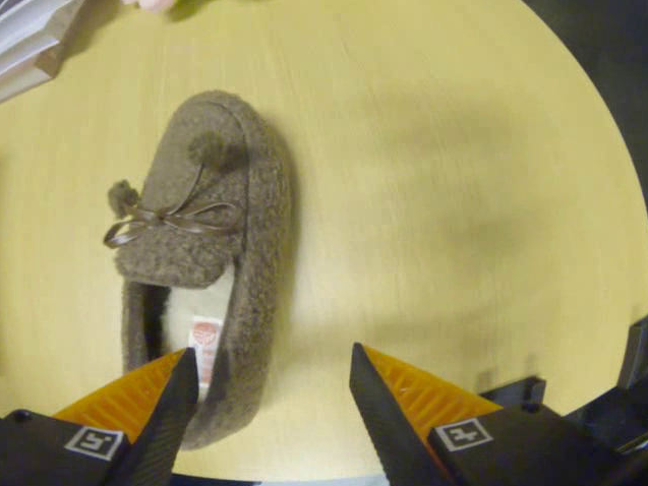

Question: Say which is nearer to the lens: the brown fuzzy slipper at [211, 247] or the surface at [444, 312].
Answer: the brown fuzzy slipper at [211, 247]

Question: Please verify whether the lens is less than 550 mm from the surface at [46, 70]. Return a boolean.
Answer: true

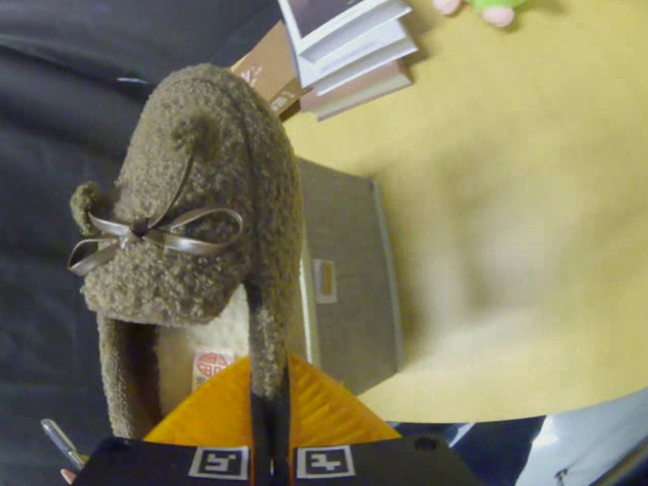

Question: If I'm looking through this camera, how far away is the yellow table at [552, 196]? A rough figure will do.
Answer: 292 mm

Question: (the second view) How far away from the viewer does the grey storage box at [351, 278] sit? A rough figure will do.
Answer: 323 mm

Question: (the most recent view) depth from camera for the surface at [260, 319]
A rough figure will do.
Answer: 118 mm

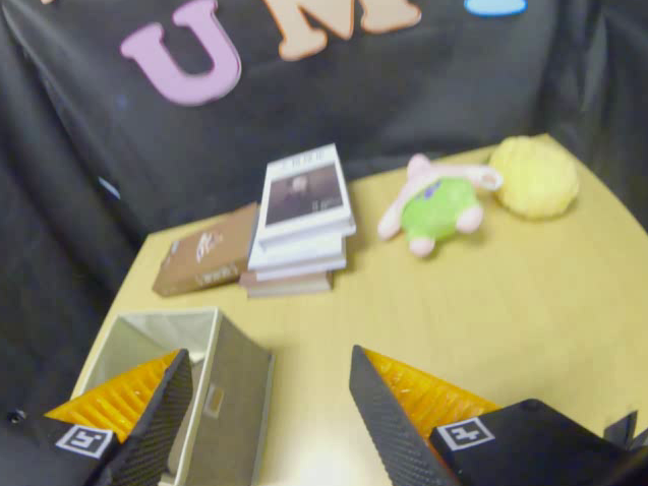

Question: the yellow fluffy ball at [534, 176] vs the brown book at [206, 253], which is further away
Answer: the brown book

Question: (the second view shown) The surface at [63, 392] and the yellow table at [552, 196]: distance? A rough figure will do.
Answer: 928 mm

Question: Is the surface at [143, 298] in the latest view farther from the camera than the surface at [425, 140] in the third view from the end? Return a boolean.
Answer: true

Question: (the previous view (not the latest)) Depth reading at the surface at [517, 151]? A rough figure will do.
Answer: 317 mm

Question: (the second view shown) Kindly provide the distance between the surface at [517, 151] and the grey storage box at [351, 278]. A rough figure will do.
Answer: 247 mm

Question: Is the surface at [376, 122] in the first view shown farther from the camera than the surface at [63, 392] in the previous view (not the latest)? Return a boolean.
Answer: false

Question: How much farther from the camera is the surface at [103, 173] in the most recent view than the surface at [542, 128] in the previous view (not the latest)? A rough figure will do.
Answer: 565 mm

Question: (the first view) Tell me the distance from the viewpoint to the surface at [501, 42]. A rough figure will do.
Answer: 250 mm

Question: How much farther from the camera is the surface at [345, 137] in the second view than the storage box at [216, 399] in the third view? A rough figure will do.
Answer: 152 mm

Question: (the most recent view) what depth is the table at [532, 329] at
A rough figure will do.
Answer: 398 mm

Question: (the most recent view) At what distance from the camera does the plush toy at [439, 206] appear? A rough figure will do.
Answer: 505 mm

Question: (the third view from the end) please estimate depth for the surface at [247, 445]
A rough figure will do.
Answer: 203 mm

